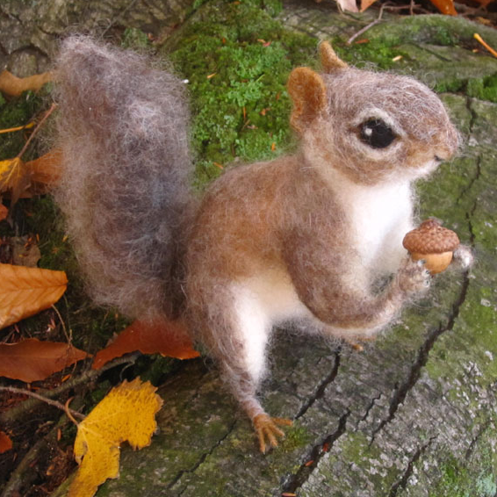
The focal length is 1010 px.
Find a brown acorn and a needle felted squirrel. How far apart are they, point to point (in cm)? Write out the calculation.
Brown acorn: pixel (432, 245), depth ≈ 33.7 cm
Needle felted squirrel: pixel (249, 209), depth ≈ 35.9 cm
Difference across the image ≈ 6.3 cm
Depth difference = 35.9 - 33.7 = 2.2 cm
Straight-line distance = √(difference across the image² + depth difference²) = √(6.3² + 2.2²) = 6.7 cm
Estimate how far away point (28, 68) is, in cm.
48.1
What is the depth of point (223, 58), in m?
0.47
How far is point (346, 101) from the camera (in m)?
0.34
